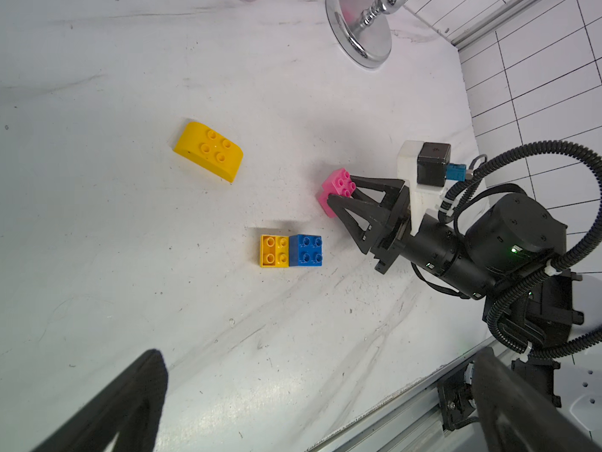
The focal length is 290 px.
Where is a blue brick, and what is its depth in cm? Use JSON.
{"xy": [305, 244], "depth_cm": 31.1}
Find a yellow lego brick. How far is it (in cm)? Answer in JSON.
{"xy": [203, 145], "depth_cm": 28.1}
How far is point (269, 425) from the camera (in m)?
0.287
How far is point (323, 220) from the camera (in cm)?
38.5
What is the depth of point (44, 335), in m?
0.202
